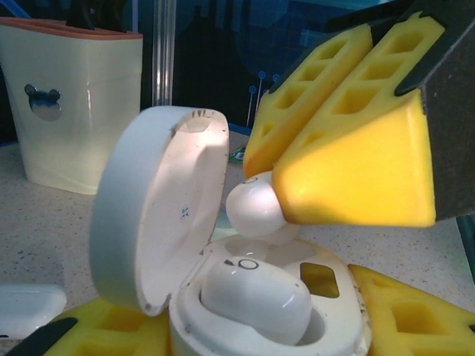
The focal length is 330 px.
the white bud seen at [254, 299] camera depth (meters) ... 0.055
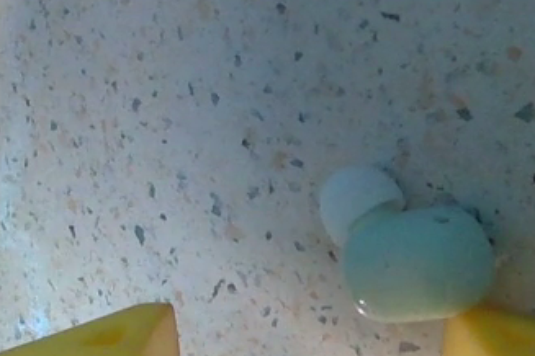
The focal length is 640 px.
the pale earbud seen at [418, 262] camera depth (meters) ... 0.085
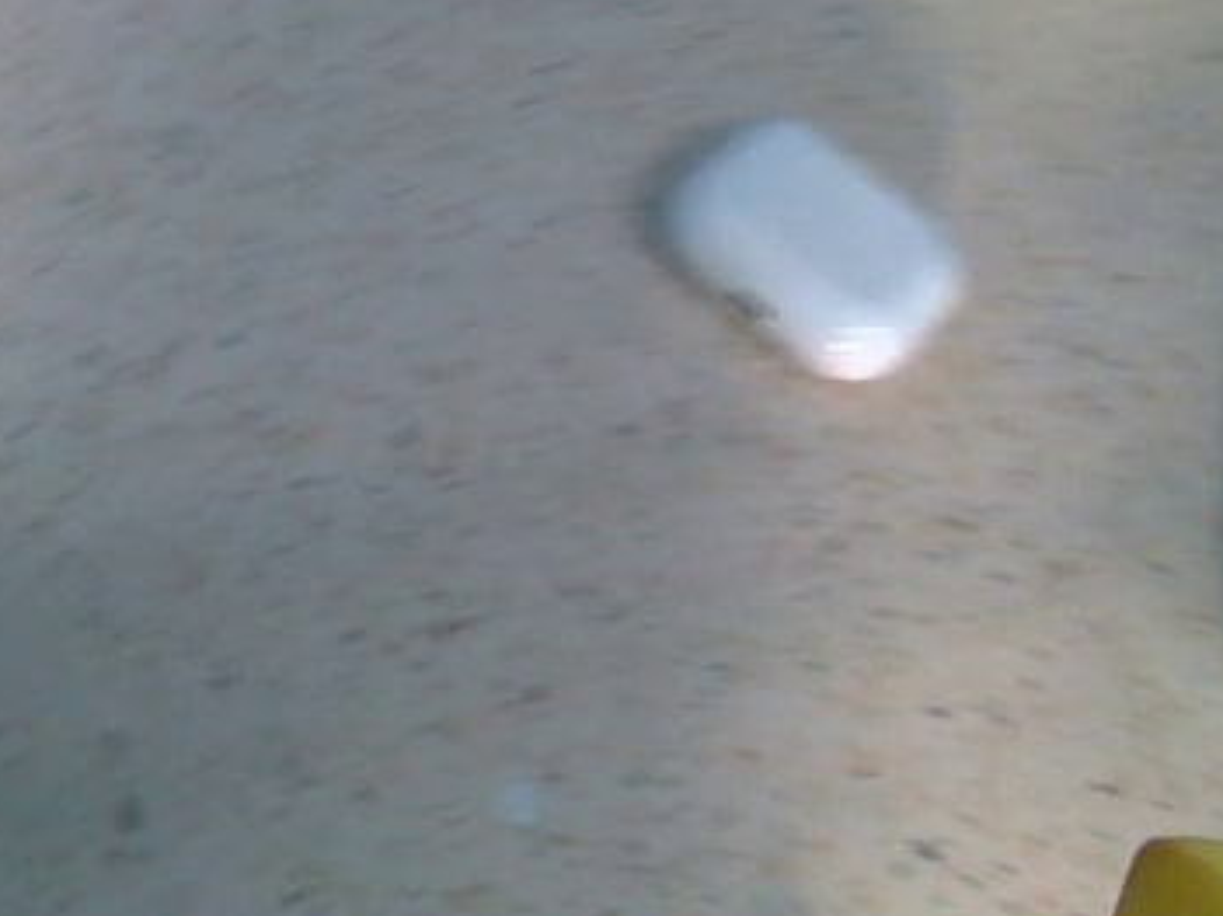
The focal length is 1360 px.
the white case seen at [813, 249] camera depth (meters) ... 0.273
